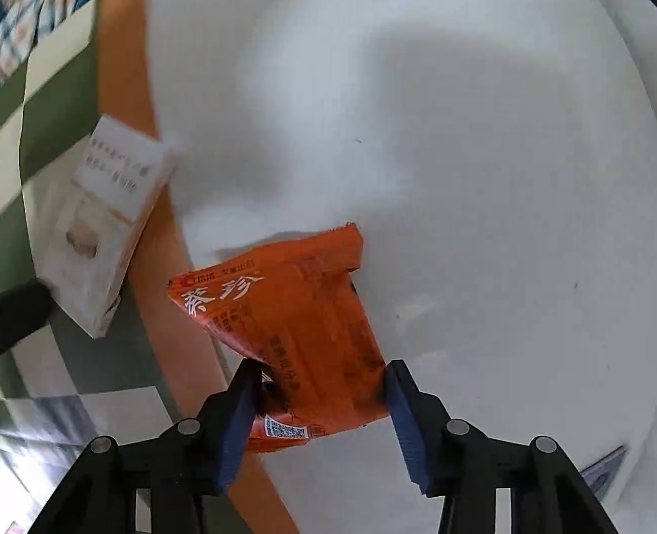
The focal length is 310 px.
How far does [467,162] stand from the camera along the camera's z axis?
0.127m

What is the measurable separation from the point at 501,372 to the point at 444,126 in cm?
12.7

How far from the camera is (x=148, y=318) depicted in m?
0.138

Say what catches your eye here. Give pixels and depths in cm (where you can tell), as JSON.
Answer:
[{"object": "phone", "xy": [600, 470]}, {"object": "orange snack packet", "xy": [294, 328], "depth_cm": 10.2}]

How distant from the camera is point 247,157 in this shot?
0.127 meters

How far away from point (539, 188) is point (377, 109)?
0.089m

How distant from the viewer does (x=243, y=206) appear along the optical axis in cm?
13.0

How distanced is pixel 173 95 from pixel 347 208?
0.335ft

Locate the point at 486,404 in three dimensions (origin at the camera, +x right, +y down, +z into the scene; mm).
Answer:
(88, 74, 144)

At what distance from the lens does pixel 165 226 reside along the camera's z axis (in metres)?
0.131

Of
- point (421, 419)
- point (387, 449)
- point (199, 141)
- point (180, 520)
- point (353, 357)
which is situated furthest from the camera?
point (387, 449)

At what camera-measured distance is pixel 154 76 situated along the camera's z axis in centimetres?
12.0

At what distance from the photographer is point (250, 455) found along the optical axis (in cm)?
14.7

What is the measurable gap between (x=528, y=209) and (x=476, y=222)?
0.033 meters

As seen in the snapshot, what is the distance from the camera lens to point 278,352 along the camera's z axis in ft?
0.327

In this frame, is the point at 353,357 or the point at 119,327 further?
the point at 119,327

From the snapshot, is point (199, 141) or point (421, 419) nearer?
point (421, 419)

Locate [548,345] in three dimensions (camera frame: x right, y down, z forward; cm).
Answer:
(12.4, 4.2, 13.9)
